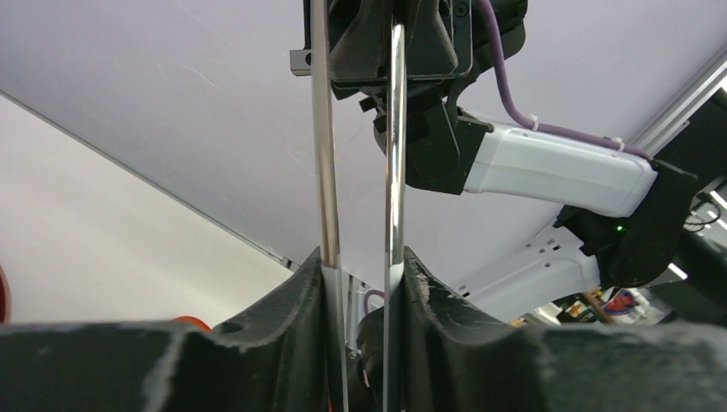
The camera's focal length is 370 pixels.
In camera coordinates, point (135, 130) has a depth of 62.0 cm.
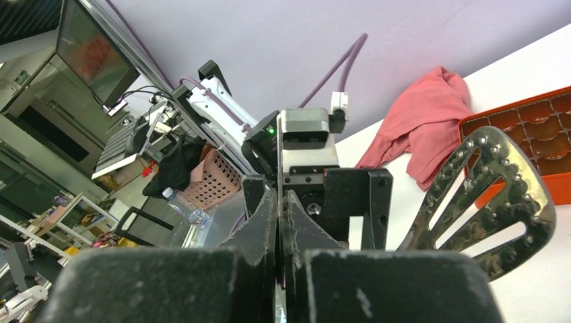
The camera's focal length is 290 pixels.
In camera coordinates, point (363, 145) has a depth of 78.9 cm.
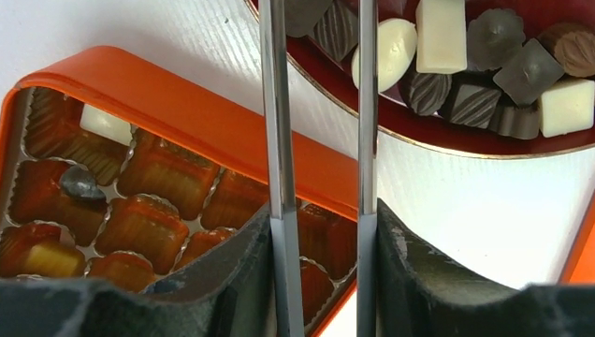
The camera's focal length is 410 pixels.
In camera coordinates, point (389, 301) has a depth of 9.1 cm.
